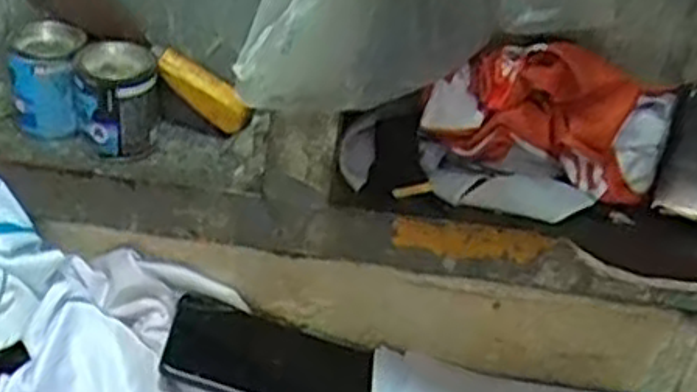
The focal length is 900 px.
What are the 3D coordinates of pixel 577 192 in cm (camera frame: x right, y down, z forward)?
(15.4, -0.3, 61.2)

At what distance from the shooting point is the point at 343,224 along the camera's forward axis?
60.0 centimetres

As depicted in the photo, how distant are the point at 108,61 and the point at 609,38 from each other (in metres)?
0.34

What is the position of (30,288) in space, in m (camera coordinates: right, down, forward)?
(-0.215, 0.063, 0.601)

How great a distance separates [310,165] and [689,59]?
10.81 inches

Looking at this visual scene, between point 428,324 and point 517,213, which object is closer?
point 517,213

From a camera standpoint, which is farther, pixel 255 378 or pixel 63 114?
pixel 255 378

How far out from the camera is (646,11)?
588mm

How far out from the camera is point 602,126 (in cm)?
61.0

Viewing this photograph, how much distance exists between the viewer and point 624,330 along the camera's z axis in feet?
2.11

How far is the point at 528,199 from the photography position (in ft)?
1.97

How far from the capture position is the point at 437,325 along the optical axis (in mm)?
662

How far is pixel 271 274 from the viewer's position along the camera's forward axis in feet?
2.09

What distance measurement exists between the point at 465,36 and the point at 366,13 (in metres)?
0.09

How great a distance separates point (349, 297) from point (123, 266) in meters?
0.16

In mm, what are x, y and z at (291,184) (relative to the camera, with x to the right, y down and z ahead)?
(-37, -8, 581)

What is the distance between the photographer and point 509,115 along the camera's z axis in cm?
60.7

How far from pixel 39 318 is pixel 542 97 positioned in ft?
1.22

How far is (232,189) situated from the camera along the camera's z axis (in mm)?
585

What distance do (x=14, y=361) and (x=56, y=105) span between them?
17.5 cm
